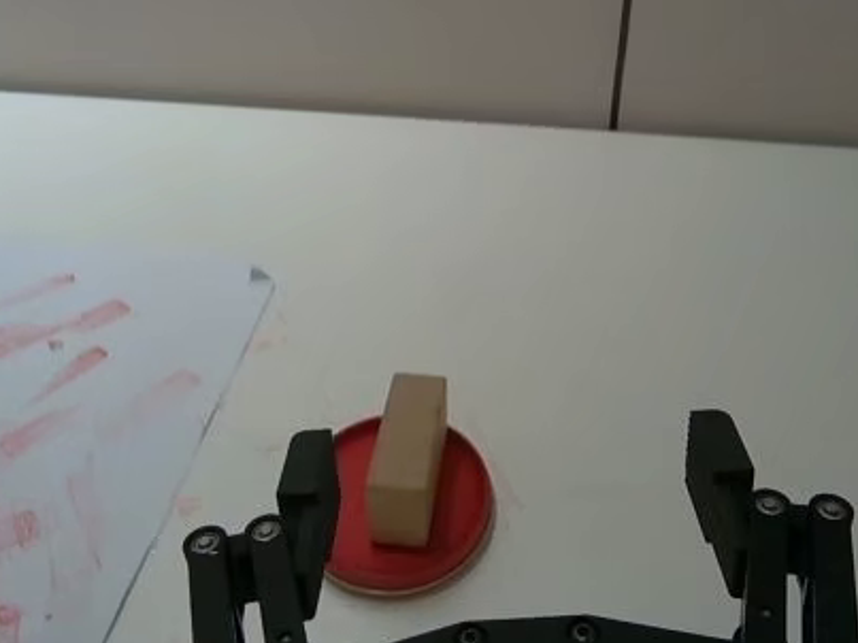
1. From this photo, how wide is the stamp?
2.0 cm
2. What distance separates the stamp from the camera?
25.6 cm
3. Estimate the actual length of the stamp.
5.4 cm
